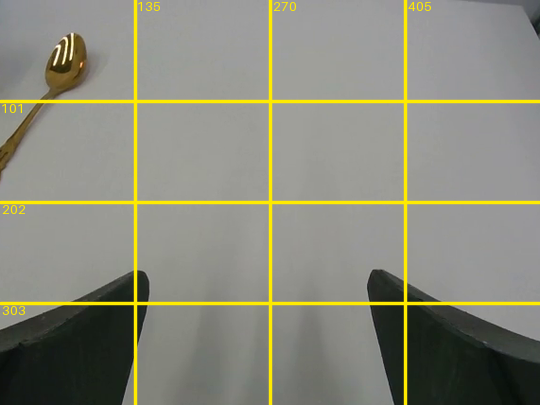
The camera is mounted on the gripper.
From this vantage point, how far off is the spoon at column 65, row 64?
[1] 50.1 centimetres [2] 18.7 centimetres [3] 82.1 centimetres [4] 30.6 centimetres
[4] 30.6 centimetres
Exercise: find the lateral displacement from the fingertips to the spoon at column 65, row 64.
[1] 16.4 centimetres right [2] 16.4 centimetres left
[2] 16.4 centimetres left
